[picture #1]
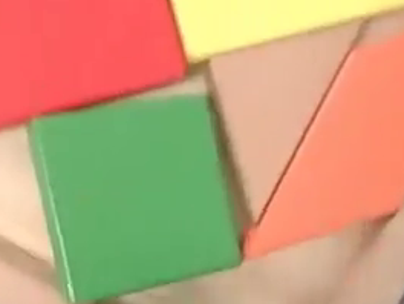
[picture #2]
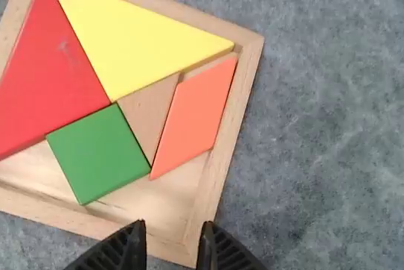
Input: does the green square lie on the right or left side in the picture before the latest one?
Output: left
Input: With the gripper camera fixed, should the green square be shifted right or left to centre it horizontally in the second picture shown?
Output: right
